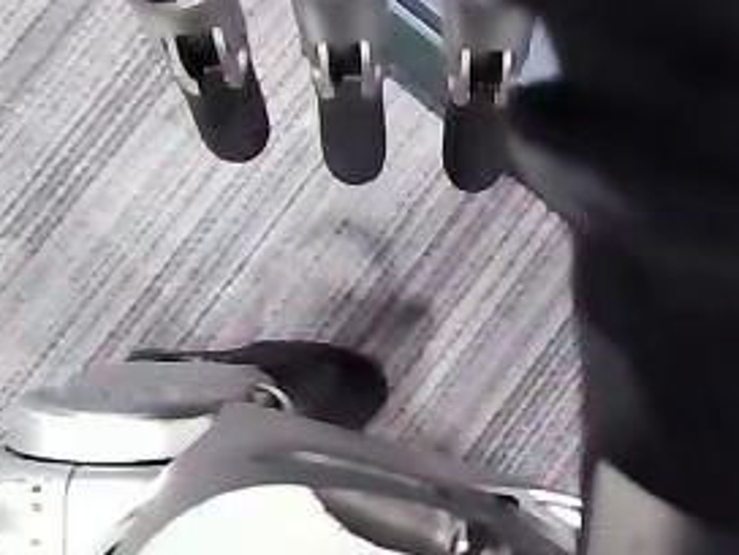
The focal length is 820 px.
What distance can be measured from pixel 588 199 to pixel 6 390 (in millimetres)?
568

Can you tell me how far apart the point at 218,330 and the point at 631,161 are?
1.732ft

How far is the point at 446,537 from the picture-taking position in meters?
0.145

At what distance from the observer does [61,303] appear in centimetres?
57.3

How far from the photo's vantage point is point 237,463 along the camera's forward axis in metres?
0.218

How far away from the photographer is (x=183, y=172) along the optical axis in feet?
1.917

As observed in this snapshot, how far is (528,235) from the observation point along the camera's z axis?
0.585 meters

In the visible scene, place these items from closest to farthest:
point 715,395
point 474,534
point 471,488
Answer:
point 715,395
point 474,534
point 471,488

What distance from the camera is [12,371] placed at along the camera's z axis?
0.567 metres

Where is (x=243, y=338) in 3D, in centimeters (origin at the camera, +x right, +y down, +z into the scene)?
(-8.6, 4.3, 57.4)

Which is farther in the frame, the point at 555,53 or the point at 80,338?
the point at 80,338

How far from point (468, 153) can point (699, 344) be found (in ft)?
0.439

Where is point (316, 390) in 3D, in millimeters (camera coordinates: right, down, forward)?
(-33, 74, 534)

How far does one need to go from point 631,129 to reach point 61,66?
585 millimetres

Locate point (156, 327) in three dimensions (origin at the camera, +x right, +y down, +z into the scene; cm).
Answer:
(-14.3, 3.6, 57.3)

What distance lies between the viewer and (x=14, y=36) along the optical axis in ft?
1.933

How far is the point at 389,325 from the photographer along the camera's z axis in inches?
22.69

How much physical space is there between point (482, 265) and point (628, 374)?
20.32 inches

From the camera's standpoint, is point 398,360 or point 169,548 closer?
point 169,548

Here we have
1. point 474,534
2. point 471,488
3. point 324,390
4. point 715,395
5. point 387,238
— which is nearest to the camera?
point 715,395

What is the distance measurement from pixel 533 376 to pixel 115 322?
29.1cm

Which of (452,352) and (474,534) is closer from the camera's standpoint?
(474,534)

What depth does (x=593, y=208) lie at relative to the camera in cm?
6.6
